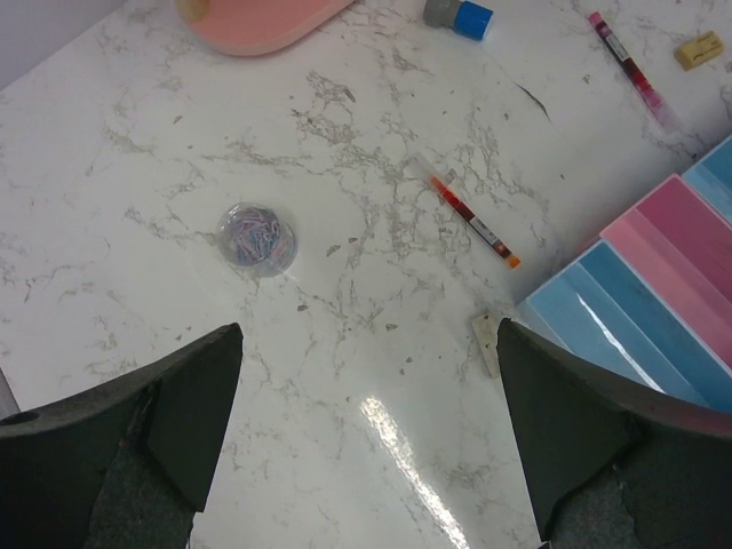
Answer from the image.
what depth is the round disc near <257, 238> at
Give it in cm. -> Its depth is about 39.7 centimeters.
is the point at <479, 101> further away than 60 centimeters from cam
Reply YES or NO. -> NO
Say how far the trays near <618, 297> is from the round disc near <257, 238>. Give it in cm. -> I'd say 31.2 centimeters.
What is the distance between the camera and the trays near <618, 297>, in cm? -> It's about 37.3 centimeters away.
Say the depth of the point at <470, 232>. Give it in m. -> About 0.415 meters from the camera.
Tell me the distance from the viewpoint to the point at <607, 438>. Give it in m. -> Roughly 0.080 meters.
